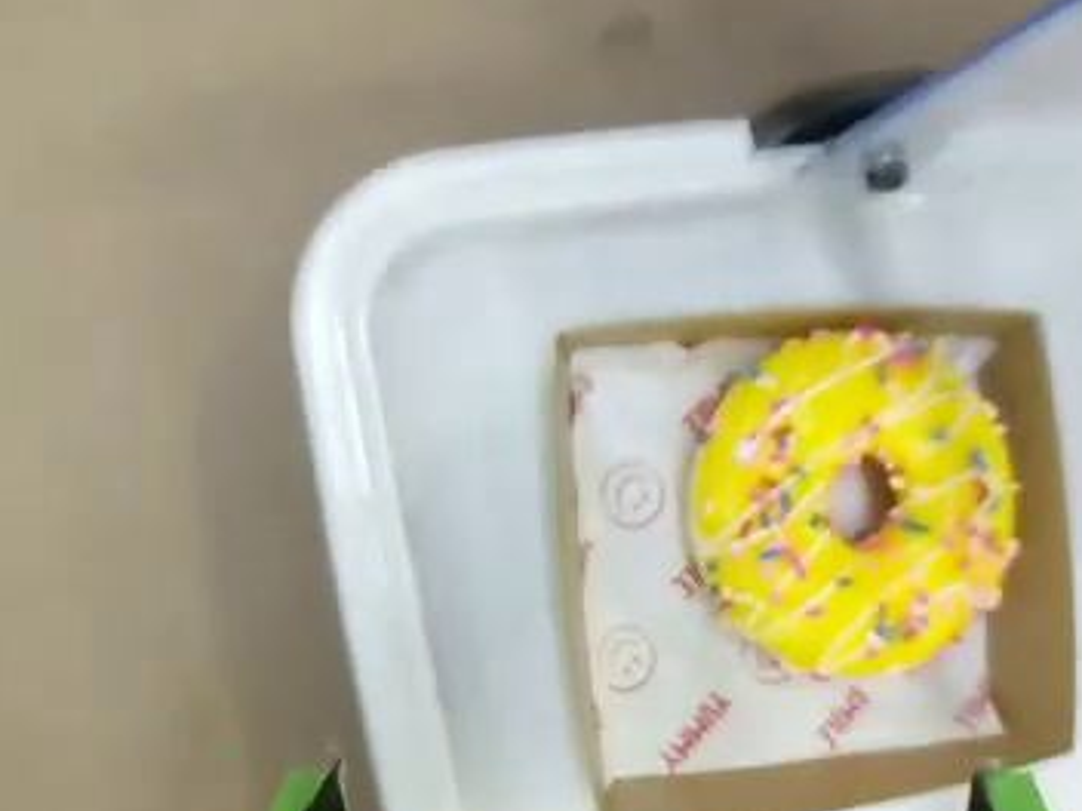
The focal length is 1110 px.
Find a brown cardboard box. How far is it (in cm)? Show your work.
Location: (1034, 619)
Edges: (790, 313), (840, 808)
Size in pixels = sqrt((840 - 790)^2 + (808 - 313)^2) = 498 px
Physical size ≈ 13.3 cm
Distance = focal length * physical size / size in pixels = 1110 * 13.3 / 498 = 29.6 cm
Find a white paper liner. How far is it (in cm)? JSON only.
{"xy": [650, 619], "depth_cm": 30.1}
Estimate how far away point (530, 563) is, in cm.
29.2
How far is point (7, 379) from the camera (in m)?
0.266
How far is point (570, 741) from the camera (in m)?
0.294
